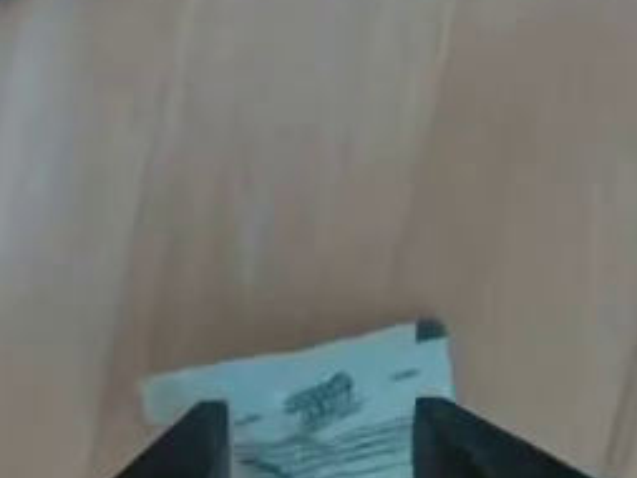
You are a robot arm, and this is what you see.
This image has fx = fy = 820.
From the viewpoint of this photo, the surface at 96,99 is one hundred thirty-seven millimetres away.
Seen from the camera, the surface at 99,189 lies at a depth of one hundred thirty-seven millimetres.
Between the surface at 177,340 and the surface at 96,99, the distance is forty-four millimetres.
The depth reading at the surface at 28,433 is one hundred thirty-seven millimetres.
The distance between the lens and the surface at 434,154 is one hundred forty-six millimetres.
